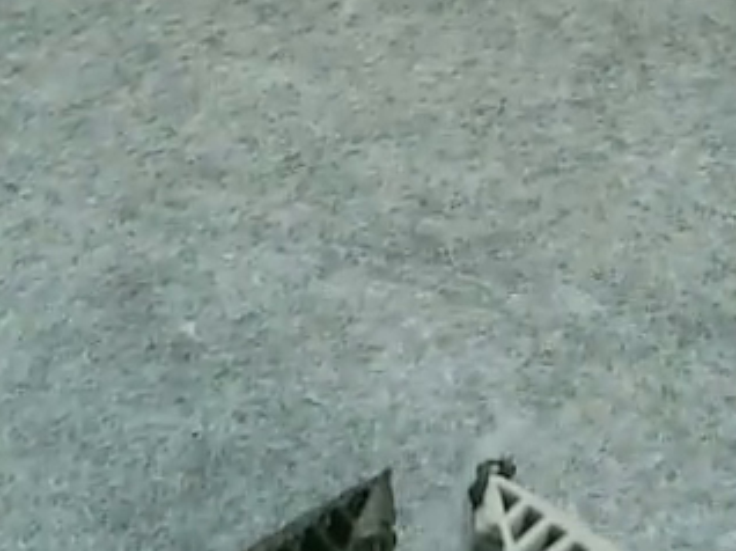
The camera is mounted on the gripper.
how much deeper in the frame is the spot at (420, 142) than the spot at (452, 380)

4.3 cm

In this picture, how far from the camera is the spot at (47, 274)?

25.8 cm

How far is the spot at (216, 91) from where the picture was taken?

28.5 cm

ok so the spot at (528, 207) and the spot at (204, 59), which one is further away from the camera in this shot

the spot at (204, 59)

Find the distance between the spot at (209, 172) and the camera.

26.7 cm

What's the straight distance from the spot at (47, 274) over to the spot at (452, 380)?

10.7 cm

